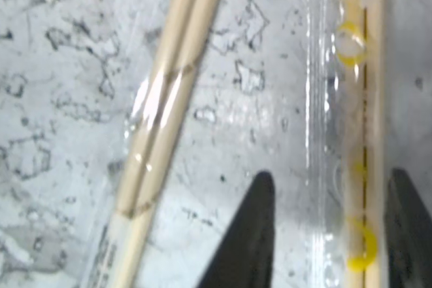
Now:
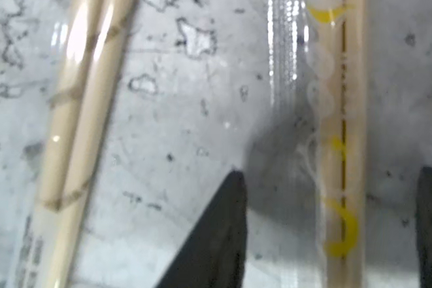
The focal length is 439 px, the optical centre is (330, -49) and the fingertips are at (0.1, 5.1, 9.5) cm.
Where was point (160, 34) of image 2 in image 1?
[221, 73]
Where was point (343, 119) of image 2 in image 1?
[364, 147]
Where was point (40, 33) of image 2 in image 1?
[130, 70]
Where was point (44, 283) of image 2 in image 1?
[113, 285]
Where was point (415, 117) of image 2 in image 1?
[425, 150]
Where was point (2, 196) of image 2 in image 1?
[85, 208]
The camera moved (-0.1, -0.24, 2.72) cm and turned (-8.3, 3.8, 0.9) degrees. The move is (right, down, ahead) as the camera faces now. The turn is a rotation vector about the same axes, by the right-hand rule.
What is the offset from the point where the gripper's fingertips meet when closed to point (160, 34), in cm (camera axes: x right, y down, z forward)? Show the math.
Same point in image 1: (221, 73)
Lens distortion: small
With the camera's turn undone = (221, 73) rotated by (8.3, -3.8, -0.9) degrees = (195, 10)
Disparity in x = 195 - 160 = 35 px
Pixels from centre = 195 - 330 = -135 px
Depth = (focal length * move right - pixels from centre * move ahead) / disparity = (439 * (-0.1) - (-135) * 2.72) / 35 = (-43.9 - (-367.2)) / 35 = 323.3 / 35 = 9.2 cm
Right of the camera = (x - centre x) * depth / focal length = (160 - 330) * 9.2 / 439 = -3.6 cm
Down from the camera = (y - centre y) * depth / focal length = (34 - (-49)) * 9.2 / 439 = 1.7 cm
From the fingertips = (right, down, depth) - fingertips = (-3.6, 1.7, 9.2) - (0.1, 5.1, 9.5) = (-3.7, -3.4, -0.3) cm
Would the fingertips close on that exact spot? no
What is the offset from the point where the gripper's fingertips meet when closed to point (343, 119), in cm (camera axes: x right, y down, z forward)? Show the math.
Same point in image 1: (364, 147)
Lens distortion: small, but non-square pixels can throw off triangulation
Estimated depth ~ 9.3 cm
Right of the camera ~ 0.3 cm
Down from the camera ~ 3.3 cm
From the fingertips = (right, down, depth) - fingertips = (0.3, 3.3, 9.3) - (0.1, 5.1, 9.5) = (0.2, -1.8, -0.2) cm
Would the fingertips close on that exact spot? maybe
